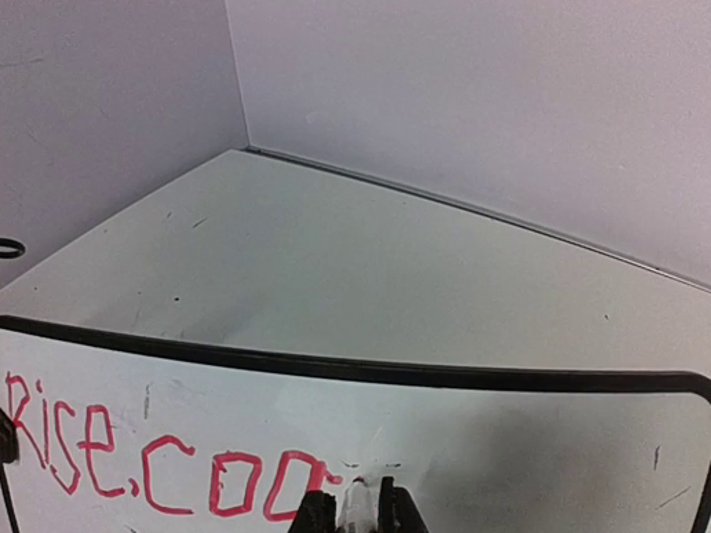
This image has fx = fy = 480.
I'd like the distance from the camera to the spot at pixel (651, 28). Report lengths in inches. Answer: 14.1
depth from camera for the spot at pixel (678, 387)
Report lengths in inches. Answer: 4.5
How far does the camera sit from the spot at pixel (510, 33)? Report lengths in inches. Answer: 17.8
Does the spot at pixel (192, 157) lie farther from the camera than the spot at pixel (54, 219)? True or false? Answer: True
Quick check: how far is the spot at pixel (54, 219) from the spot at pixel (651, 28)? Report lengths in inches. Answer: 29.6
